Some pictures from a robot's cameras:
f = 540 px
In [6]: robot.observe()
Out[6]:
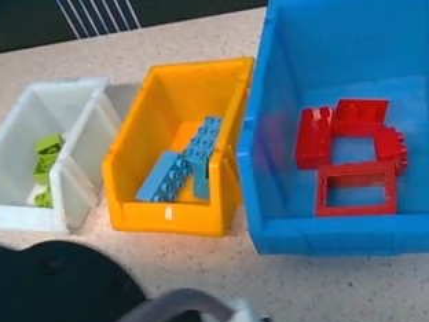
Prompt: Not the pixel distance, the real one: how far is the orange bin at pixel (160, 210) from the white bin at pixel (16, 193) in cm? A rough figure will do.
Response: 22 cm

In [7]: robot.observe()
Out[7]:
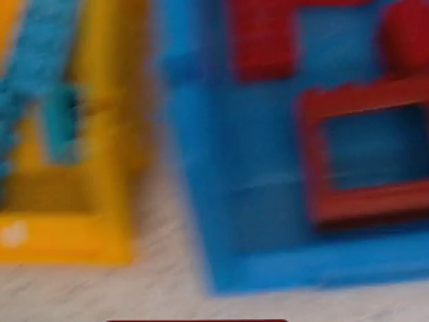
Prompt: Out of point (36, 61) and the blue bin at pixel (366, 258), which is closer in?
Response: the blue bin at pixel (366, 258)

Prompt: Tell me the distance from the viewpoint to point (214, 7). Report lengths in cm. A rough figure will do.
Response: 29 cm

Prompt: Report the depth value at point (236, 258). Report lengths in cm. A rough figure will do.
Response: 20 cm

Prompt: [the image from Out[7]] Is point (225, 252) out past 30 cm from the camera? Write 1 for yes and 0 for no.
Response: 0

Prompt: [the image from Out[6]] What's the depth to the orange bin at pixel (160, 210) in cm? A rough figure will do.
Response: 50 cm

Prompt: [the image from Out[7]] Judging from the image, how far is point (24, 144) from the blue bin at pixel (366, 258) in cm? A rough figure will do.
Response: 19 cm

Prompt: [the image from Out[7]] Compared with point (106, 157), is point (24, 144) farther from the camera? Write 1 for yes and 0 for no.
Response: 1

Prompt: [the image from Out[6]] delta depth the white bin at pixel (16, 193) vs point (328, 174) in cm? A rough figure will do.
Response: 14 cm

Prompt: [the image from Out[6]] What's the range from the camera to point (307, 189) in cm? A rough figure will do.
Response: 50 cm

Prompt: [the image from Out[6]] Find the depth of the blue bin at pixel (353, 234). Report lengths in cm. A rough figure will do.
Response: 41 cm

